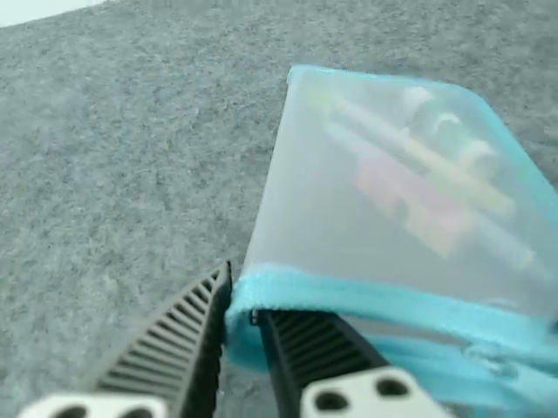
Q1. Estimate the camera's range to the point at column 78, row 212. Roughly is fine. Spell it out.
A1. twenty-two centimetres

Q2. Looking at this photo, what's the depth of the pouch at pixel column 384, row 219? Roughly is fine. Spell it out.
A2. nineteen centimetres

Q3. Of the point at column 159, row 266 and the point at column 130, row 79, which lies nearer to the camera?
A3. the point at column 159, row 266

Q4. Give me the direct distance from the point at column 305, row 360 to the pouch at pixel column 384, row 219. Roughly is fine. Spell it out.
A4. twelve centimetres

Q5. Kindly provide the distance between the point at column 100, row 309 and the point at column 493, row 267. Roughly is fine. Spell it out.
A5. nineteen centimetres

